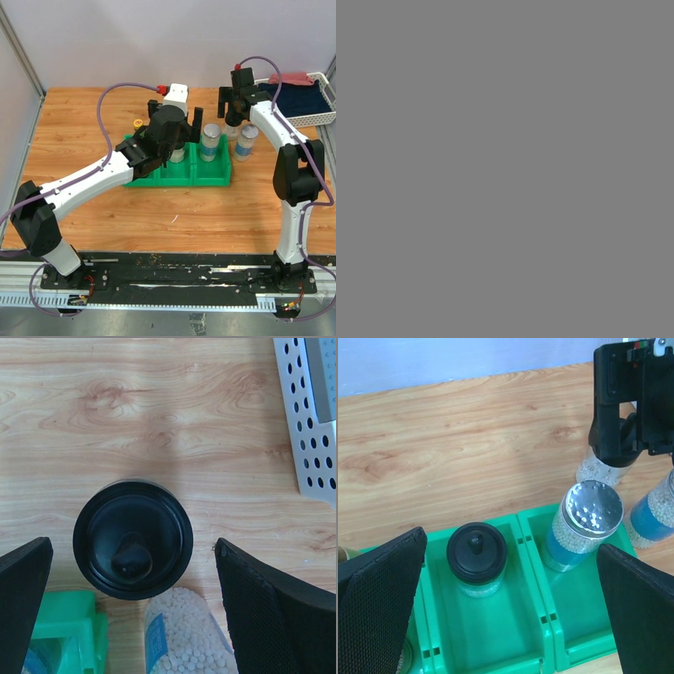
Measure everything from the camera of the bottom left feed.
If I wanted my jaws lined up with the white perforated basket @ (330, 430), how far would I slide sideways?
11.8 cm to the right.
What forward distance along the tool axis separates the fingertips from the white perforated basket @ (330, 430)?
Around 6.7 cm.
